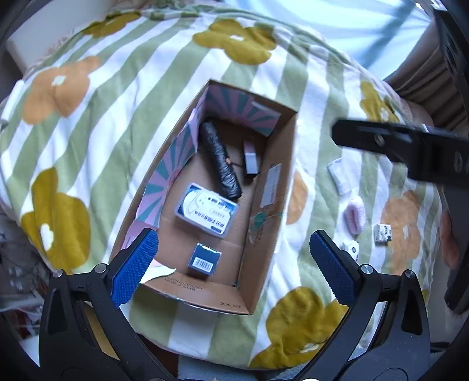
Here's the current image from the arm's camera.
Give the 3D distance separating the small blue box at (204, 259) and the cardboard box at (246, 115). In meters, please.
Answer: 0.267 m
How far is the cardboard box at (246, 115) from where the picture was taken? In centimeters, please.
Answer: 33.0 cm
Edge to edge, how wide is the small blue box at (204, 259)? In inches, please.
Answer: 1.4 in
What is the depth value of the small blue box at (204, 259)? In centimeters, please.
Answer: 23.5 cm
